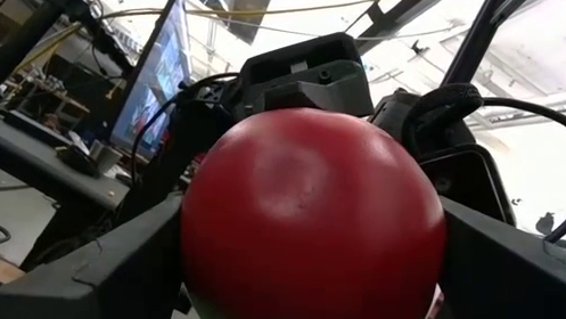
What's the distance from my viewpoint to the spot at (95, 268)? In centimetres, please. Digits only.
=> 6.3
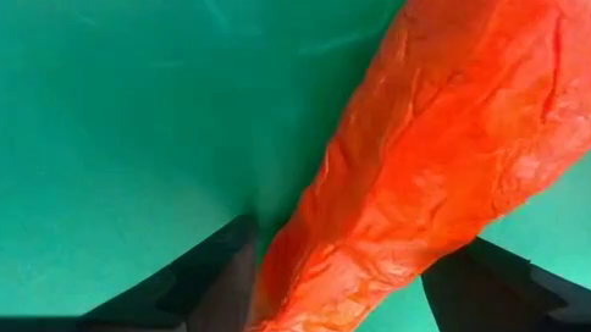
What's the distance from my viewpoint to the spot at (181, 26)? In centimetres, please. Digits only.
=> 9.3
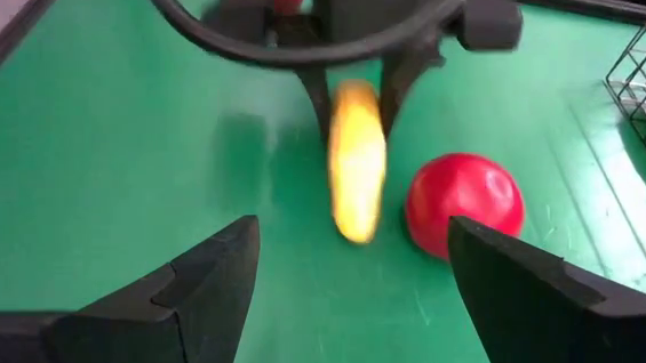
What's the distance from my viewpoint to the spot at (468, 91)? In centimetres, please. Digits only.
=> 35.0
